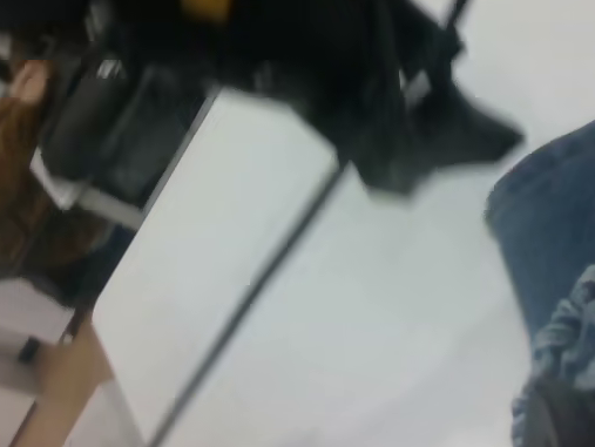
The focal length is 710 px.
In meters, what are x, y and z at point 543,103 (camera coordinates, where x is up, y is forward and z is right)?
(0.085, 0.503, 0.174)

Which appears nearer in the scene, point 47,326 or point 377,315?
point 377,315

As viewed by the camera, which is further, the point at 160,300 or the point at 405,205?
the point at 160,300

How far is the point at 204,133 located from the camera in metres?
0.99

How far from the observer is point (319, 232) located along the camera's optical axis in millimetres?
659

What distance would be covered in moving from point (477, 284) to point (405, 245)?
0.09 m

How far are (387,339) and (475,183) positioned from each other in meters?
0.13

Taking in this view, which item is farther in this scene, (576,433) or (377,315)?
(377,315)

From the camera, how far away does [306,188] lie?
713mm

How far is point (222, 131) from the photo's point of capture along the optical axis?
941 millimetres

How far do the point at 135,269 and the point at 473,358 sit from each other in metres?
0.62

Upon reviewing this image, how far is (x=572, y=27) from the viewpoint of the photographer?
513mm

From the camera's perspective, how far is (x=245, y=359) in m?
0.67

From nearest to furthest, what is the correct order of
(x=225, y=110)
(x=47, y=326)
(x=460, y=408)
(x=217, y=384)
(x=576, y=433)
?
(x=576, y=433)
(x=460, y=408)
(x=217, y=384)
(x=225, y=110)
(x=47, y=326)

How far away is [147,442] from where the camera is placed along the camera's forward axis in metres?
0.75

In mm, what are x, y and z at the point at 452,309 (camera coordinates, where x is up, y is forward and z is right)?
(-59, 490, 107)

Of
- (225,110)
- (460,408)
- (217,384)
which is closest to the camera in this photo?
(460,408)

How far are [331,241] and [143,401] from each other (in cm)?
31.4

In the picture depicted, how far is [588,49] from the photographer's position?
1.611 ft

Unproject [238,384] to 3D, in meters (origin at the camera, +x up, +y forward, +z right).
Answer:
(-0.149, 0.661, -0.054)

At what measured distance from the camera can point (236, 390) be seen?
660 mm

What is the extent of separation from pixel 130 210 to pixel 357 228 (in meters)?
1.93

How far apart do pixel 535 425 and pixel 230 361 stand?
59.2 centimetres
